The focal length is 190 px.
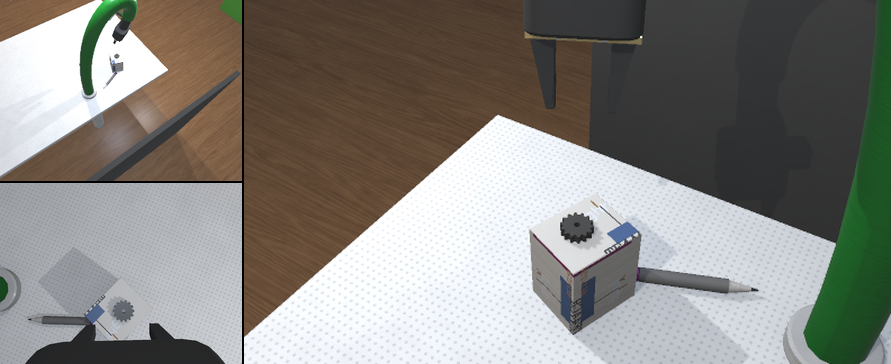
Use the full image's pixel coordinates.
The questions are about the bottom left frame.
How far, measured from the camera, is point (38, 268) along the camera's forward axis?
0.40m

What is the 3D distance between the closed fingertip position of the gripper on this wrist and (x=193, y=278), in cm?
28.7

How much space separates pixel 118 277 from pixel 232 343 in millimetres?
264

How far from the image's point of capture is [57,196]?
414 mm

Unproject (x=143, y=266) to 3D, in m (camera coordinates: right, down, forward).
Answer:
(0.048, -0.015, 0.396)

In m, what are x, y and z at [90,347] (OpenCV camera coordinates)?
(-0.012, 0.029, 0.075)

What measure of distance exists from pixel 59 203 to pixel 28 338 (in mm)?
290

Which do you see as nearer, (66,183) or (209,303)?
(209,303)

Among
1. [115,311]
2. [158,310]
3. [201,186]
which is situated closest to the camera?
[115,311]

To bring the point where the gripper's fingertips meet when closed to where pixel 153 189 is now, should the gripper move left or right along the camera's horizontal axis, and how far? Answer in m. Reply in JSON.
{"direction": "right", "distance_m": 0.069}

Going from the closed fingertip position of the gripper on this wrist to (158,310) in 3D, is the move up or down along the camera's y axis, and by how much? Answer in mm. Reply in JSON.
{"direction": "down", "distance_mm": 33}

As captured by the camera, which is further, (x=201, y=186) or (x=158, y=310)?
(x=201, y=186)

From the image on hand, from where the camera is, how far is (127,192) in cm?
41.4

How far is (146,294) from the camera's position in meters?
0.39

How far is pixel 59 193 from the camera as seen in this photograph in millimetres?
415

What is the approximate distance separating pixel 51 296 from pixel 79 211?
0.19m

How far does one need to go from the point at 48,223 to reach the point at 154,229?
22.8 centimetres

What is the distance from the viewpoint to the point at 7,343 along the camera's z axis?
0.38 meters

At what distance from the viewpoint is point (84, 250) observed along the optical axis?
401mm

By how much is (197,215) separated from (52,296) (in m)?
0.35

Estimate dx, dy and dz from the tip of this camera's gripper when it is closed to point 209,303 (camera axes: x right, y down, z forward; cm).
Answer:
(17.9, 1.7, 23.8)

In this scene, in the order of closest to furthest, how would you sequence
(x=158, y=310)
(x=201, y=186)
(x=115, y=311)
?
(x=115, y=311) → (x=158, y=310) → (x=201, y=186)

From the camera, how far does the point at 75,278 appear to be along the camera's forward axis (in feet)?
1.29

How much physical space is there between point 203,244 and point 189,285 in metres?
0.09

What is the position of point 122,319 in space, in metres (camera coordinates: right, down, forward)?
(0.002, 0.068, 0.280)

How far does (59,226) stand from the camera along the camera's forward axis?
16.03 inches
